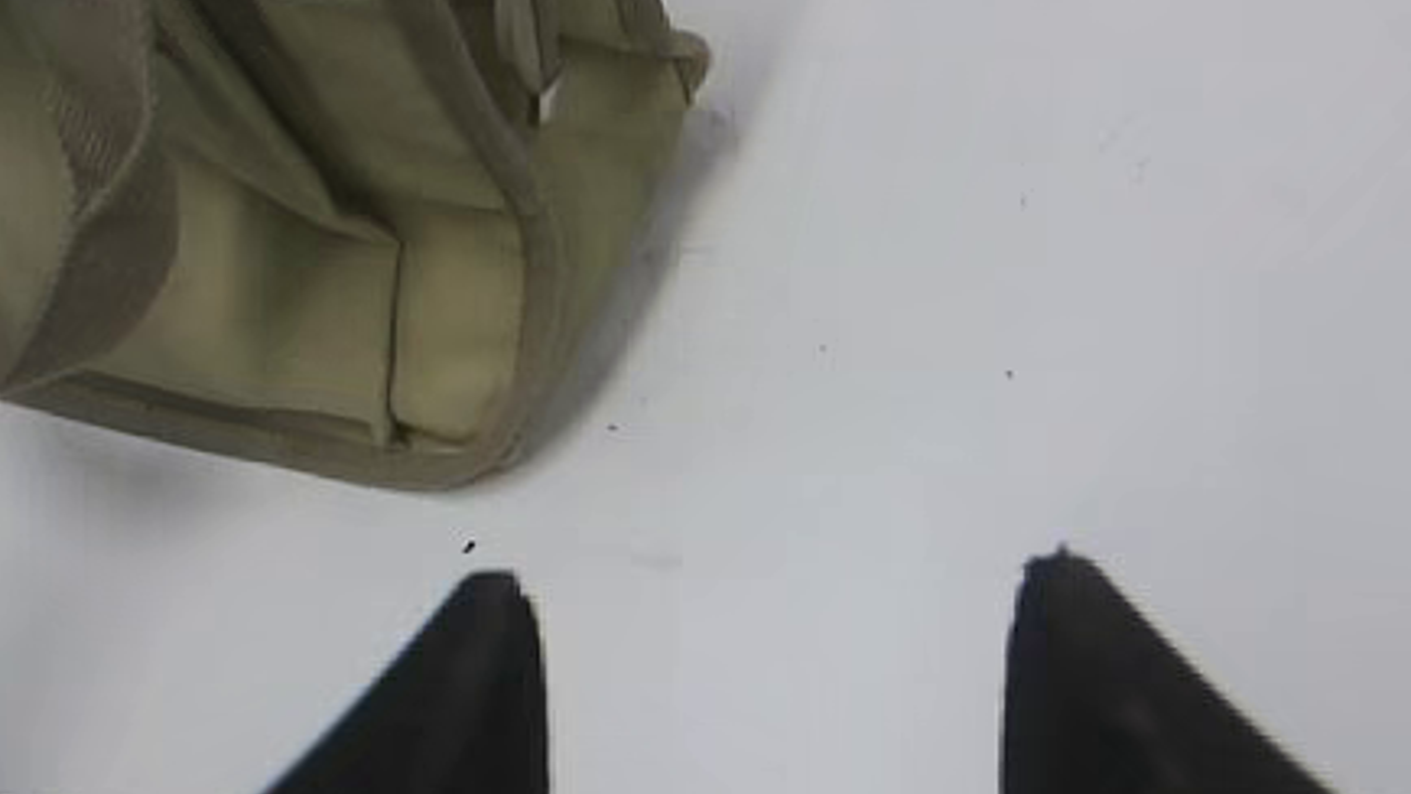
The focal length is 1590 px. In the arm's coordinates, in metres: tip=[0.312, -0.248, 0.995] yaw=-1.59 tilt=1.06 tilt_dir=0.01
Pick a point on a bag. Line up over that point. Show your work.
Bag: at (206, 66)
Spot straight below the gripper: below the picture
Offset right in the picture: about -0.109 m
Offset up in the picture: about 0.178 m
Picture right, in the arm's axes = (cos(yaw), sin(yaw)) = (cos(-1.59), sin(-1.59)) = (-0.019, -1.000)
Picture up, in the arm's axes = (-sin(yaw), cos(yaw)) = (1.000, -0.019)
Move = offset right * picture right + offset up * picture up = -0.109 * (-0.019, -1.000) + 0.178 * (1.000, -0.019) = (0.180, 0.106) m
New position = tip + move = (0.312, -0.248) + (0.180, 0.106) = (0.492, -0.142) m
Distance to move = sqrt(0.180^2 + 0.106^2) = 0.209 m
Lined up before the move (within 0.02 m)? 0.209 >= 0.02, so no
